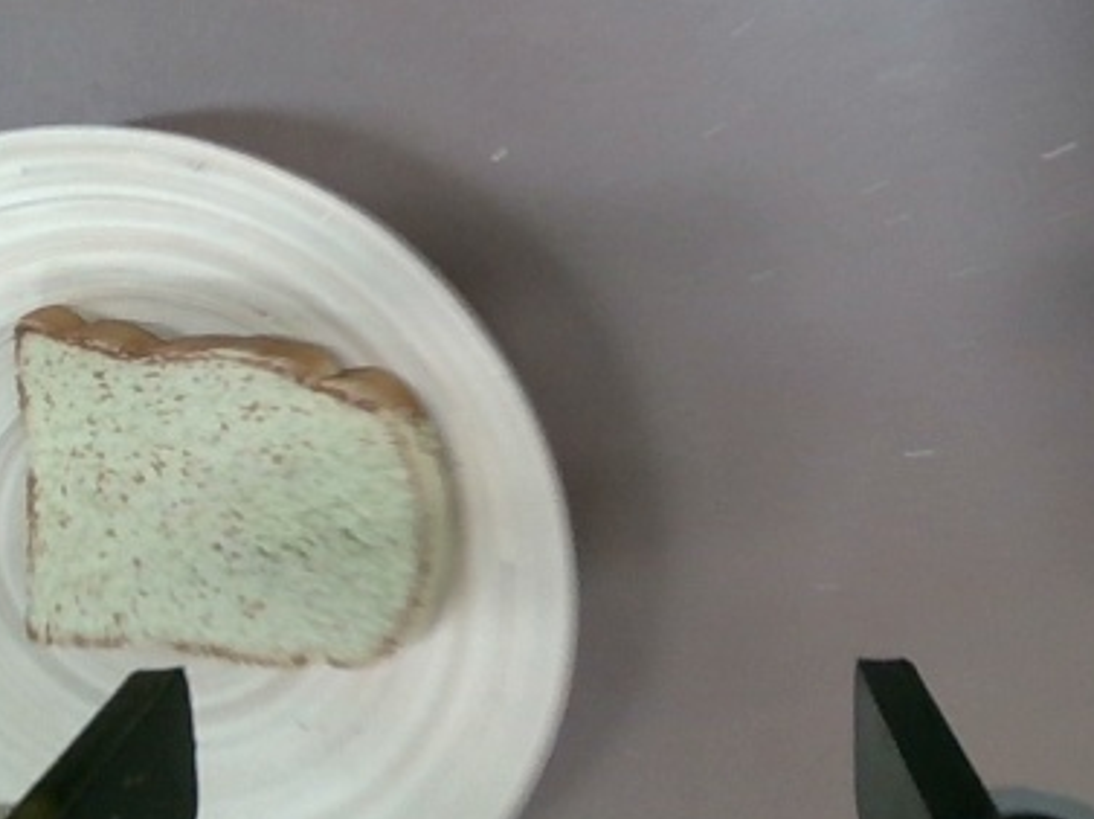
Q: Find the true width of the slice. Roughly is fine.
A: 6 inches
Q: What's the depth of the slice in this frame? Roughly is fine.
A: 15 inches
